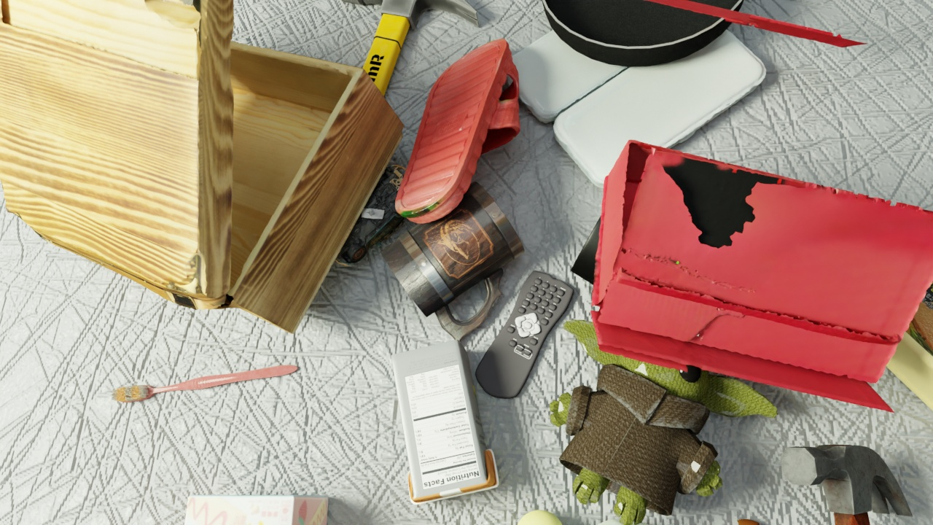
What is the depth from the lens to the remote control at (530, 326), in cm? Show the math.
Edge pixels: (555, 277), (489, 394)
Actual size across the view ≈ 12.3 cm
Apparent size = sqrt((555 - 489)^2 + (394 - 277)^2) = 134 px
Focal length ≈ 670 px
Depth = focal length * actual size / apparent size = 670 * 12.3 / 134 = 61.5 cm
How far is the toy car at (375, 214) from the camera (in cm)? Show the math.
Edge pixels: (402, 166), (347, 265)
Actual size across the view ≈ 11.1 cm
Apparent size = sqrt((402 - 347)^2 + (265 - 166)^2) = 113 px
Depth = focal length * actual size / apparent size = 670 * 11.1 / 113 = 65.8 cm
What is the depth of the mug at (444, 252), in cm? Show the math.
Edge pixels: (411, 300), (513, 226)
Actual size across the view ≈ 11.6 cm
Apparent size = sqrt((513 - 411)^2 + (300 - 226)^2) = 126 px
Depth = focal length * actual size / apparent size = 670 * 11.6 / 126 = 61.7 cm
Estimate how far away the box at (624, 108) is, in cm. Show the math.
Edge pixels: (519, 77), (765, 77)
Actual size across the view ≈ 24.7 cm
Apparent size = 765 - 519 = 246 px
Depth = focal length * actual size / apparent size = 670 * 24.7 / 246 = 67.3 cm
